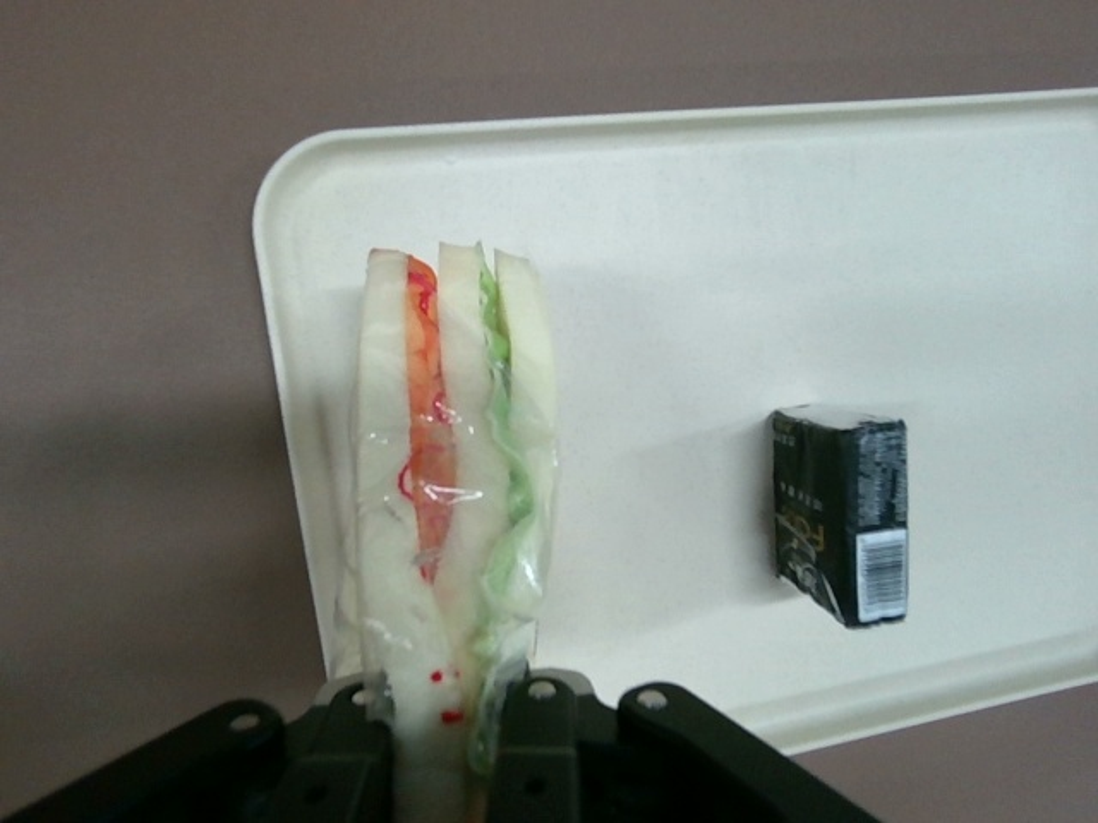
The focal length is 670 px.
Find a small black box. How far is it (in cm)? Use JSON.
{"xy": [841, 511], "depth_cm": 24.2}
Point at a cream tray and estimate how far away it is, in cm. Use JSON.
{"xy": [687, 258], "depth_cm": 27.2}
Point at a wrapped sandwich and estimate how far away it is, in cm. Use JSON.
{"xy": [450, 498], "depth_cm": 13.7}
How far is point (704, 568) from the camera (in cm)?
28.7
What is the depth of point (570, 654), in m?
0.279
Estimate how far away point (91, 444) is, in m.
0.238
